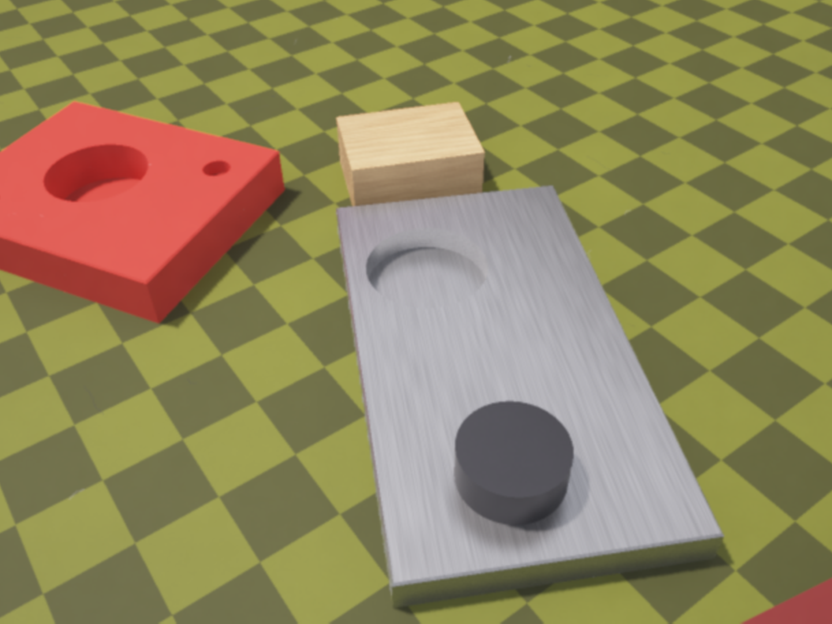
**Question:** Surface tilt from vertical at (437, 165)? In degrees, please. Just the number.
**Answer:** 1

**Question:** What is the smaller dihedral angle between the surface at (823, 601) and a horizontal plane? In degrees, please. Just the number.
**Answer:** 0

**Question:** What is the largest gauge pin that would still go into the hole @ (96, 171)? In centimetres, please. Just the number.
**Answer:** 3.2

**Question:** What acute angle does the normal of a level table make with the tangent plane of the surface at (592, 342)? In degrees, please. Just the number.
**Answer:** 90

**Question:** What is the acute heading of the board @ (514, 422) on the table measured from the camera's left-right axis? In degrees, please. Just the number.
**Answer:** 81

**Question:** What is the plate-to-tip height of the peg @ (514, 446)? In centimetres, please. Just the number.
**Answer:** 1.0

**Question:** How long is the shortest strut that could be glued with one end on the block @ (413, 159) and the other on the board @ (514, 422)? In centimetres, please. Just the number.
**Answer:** 0.7

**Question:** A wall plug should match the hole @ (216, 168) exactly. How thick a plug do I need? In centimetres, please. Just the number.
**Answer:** 0.9

